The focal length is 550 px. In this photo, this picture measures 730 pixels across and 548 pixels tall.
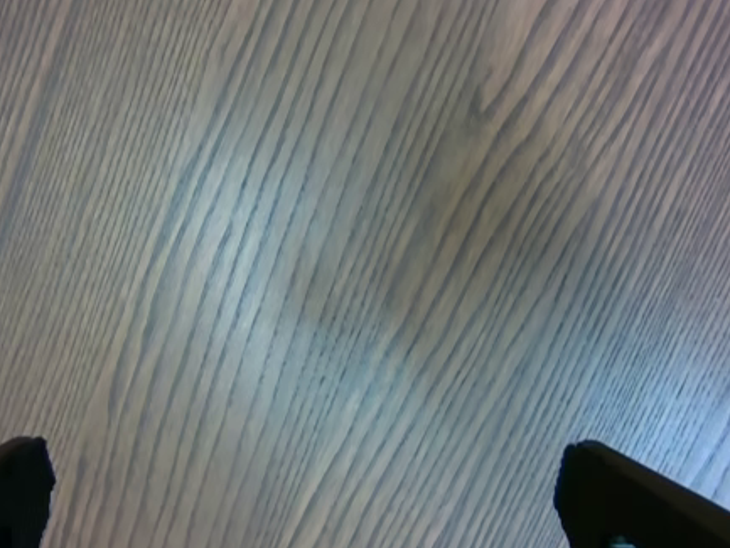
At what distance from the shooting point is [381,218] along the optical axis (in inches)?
10.67

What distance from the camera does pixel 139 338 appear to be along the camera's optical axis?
0.276 m

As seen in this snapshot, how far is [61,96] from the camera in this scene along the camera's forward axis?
264 millimetres

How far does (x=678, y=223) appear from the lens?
10.71 inches

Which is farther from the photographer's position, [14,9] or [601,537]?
[14,9]

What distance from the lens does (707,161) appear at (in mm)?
269

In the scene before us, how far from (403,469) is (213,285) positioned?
0.135 metres

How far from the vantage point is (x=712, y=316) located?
0.906 ft

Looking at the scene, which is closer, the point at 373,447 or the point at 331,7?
the point at 331,7

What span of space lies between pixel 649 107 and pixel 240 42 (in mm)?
196

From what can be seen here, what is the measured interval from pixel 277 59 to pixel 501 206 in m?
0.130

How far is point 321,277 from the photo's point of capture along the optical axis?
0.274 m

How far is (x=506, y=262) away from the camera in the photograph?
0.273 meters

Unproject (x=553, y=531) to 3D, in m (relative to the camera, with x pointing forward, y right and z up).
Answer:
(0.286, 0.093, -0.129)

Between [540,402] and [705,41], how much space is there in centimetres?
18.3

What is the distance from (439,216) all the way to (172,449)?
0.603 feet

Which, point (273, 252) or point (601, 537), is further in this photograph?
point (273, 252)

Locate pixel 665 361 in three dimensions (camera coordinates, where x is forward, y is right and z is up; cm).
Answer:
(27.8, 14.2, -4.2)

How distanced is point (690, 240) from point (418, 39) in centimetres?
15.9

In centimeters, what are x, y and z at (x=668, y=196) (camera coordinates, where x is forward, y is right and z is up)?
(27.1, 14.1, 3.6)

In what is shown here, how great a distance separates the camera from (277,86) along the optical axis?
0.869 feet
